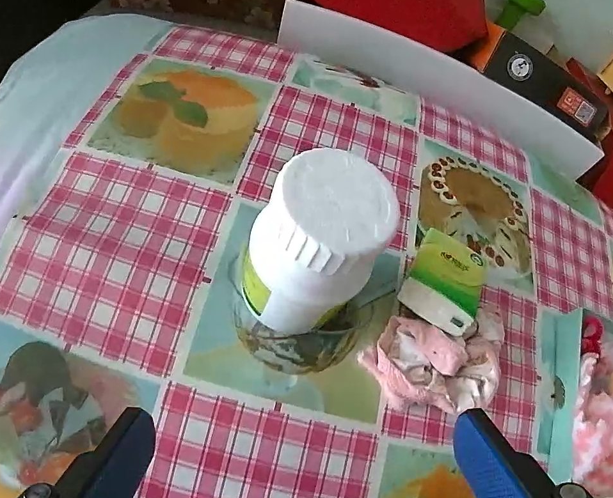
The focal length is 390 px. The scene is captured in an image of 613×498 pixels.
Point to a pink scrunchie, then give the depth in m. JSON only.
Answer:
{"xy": [435, 367], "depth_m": 0.209}

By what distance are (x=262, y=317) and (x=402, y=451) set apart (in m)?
0.112

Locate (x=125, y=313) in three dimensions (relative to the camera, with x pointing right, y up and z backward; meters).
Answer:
(-0.101, -0.034, -0.200)

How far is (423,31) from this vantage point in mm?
345

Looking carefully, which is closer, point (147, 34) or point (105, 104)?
point (105, 104)

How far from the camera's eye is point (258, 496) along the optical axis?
0.173 m

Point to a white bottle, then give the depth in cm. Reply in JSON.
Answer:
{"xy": [319, 243], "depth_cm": 13.6}

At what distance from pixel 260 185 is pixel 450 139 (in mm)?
184

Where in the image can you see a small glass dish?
(297,340)

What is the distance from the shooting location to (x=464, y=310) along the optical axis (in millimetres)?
207

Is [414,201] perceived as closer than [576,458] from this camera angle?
No

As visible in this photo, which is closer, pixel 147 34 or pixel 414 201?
pixel 414 201

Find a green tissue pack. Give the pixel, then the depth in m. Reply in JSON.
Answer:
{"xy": [443, 280], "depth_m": 0.216}

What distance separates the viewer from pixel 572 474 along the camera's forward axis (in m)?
0.177

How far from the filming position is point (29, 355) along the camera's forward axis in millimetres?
171

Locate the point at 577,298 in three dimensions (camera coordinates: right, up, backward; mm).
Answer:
(243, -35, -289)

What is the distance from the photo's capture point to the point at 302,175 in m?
0.147

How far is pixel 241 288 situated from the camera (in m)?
0.226

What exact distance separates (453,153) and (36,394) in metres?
0.354

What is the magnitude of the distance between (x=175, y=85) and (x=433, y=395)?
0.955ft

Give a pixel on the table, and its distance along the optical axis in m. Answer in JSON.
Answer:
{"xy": [98, 261], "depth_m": 0.208}

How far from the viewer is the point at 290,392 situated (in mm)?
204
